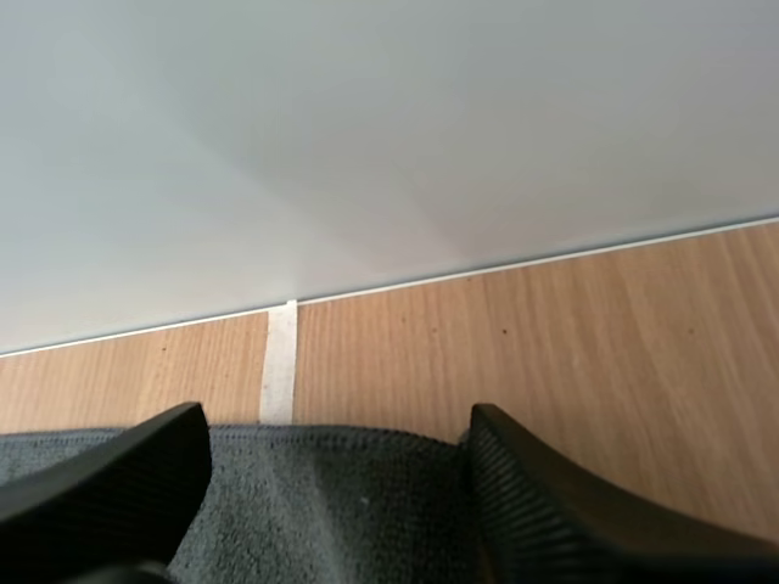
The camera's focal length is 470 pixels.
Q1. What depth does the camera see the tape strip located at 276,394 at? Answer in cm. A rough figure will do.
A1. 14 centimeters.

